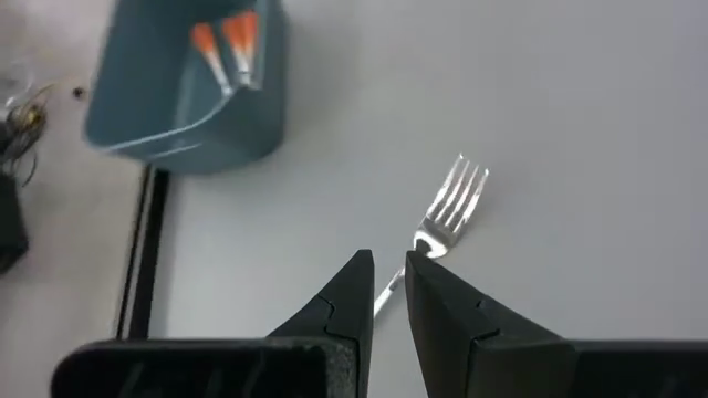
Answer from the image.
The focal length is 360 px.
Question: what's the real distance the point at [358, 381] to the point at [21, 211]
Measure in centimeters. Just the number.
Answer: 258.3

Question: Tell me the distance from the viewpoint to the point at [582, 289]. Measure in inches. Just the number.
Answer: 7.6

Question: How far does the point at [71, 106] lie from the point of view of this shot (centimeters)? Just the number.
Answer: 205.6

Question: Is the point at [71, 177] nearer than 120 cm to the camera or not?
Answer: no

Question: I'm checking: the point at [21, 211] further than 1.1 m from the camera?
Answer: yes

